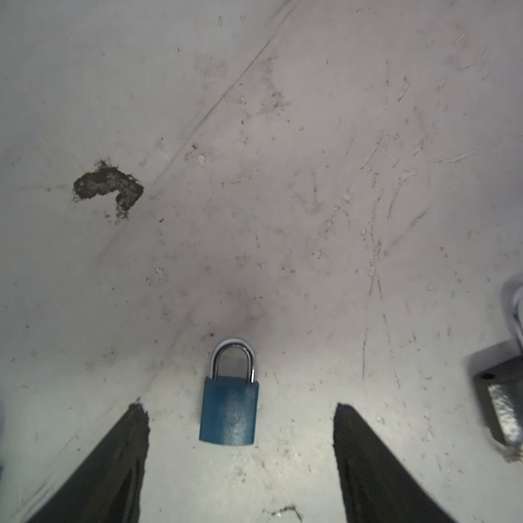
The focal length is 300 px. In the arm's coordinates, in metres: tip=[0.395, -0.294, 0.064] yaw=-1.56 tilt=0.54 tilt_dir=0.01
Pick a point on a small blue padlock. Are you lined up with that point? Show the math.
Small blue padlock: at (229, 413)
Going straight down, the gripper lands at: (241, 384)
Offset right in the image ≈ -0.005 m
Offset up in the image ≈ -0.011 m
Image right, in the arm's axes = (cos(yaw), sin(yaw)) = (cos(-1.56), sin(-1.56)) = (0.011, -1.000)
Image up, in the arm's axes = (-sin(yaw), cos(yaw)) = (1.000, 0.011)
Move = offset right × image right + offset up × image up = -0.005 × (0.011, -1.000) + (-0.011) × (1.000, 0.011) = (-0.011, 0.005) m
New position = tip + move = (0.395, -0.294) + (-0.011, 0.005) = (0.384, -0.289) m
Distance to move = √((-0.011)² + 0.005²) = 0.012 m
Lined up (within 0.02 m)? 0.012 < 0.02, so yes
